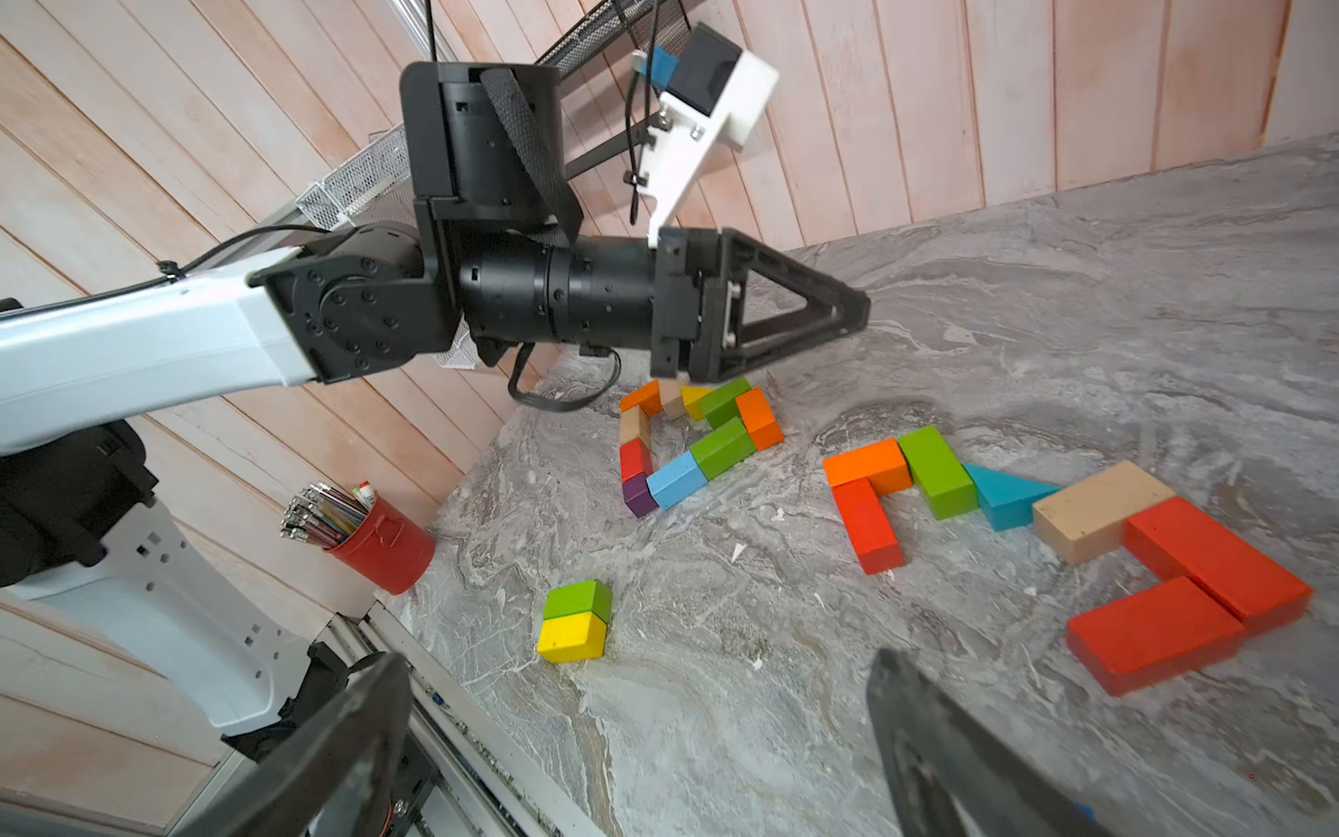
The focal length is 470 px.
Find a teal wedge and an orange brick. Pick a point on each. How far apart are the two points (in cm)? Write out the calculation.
Teal wedge: pixel (1006, 496), depth: about 31.7 cm
Orange brick: pixel (865, 464), depth: about 38.7 cm
Difference in the image plane: about 6.4 cm
Depth difference = 38.7 - 31.7 = 7.0 cm
Straight-line distance = sqrt(difference in the image plane^2 + depth difference^2) = sqrt(6.4^2 + 7.0^2) = 9.5 cm
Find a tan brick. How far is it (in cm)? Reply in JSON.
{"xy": [1098, 510], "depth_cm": 28.4}
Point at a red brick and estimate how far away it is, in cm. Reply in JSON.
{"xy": [865, 530], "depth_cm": 35.0}
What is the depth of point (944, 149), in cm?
55.8
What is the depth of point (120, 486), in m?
0.30
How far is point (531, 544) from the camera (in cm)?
59.5
